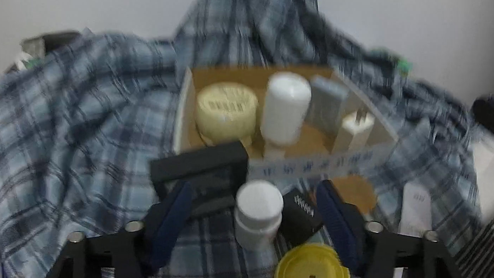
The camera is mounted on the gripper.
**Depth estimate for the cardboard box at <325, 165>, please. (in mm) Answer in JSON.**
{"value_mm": 207}

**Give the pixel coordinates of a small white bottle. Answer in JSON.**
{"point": [258, 214]}

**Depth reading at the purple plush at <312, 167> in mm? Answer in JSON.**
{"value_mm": null}

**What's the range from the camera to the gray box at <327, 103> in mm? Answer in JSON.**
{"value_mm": 252}

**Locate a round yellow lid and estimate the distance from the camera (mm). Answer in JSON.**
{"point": [313, 276], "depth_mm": 133}

